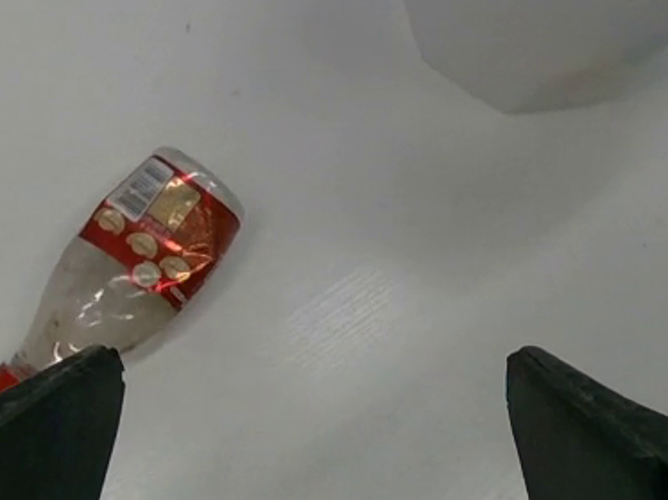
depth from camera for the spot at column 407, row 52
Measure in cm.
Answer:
45.5
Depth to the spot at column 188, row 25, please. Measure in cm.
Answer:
43.8
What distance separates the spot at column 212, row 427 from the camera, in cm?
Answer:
35.7
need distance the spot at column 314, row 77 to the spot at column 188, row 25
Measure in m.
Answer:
0.084
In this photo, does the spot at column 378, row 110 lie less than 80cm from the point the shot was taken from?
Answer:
yes
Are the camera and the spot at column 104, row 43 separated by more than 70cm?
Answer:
no
